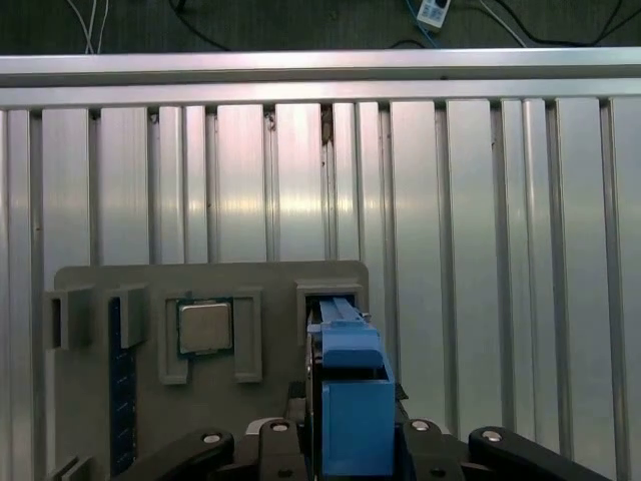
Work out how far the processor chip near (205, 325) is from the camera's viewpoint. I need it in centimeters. 25.3
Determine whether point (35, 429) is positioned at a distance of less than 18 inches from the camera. Yep
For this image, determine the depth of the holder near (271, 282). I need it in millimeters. 263
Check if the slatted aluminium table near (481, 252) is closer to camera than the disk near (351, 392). Nope
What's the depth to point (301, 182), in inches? 10.8
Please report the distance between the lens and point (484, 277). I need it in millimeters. 276
